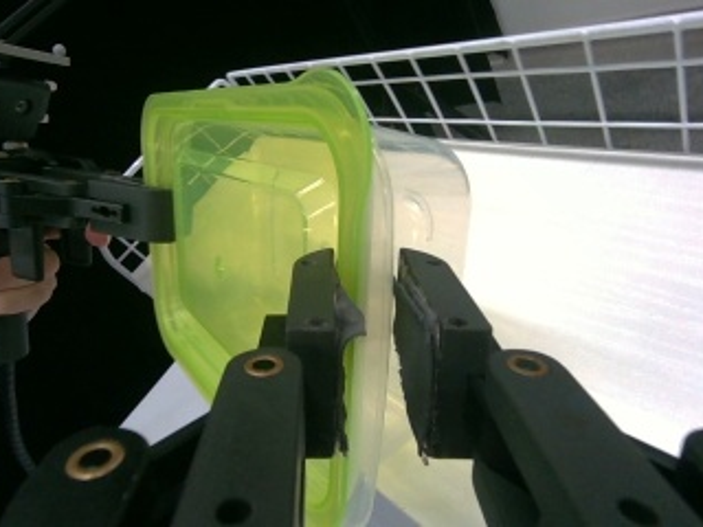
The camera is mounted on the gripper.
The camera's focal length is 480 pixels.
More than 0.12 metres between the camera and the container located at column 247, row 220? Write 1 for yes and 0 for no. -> 1
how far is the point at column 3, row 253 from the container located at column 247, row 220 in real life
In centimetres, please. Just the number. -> 14.3
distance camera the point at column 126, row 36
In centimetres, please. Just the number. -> 103.7
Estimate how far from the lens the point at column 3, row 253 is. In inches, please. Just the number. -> 9.0
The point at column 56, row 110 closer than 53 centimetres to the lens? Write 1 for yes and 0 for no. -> 0
